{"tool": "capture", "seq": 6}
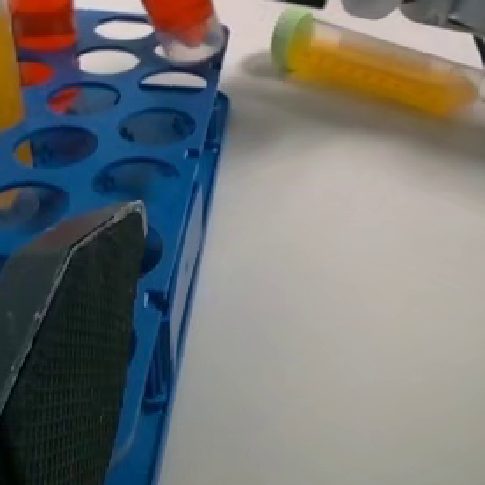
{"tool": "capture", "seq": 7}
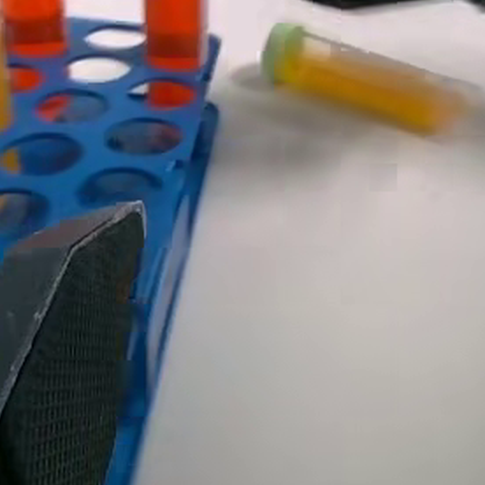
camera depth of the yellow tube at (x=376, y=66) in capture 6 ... 0.371 metres
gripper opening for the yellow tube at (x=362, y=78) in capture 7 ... 0.033 metres
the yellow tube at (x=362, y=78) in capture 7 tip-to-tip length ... 0.110 metres
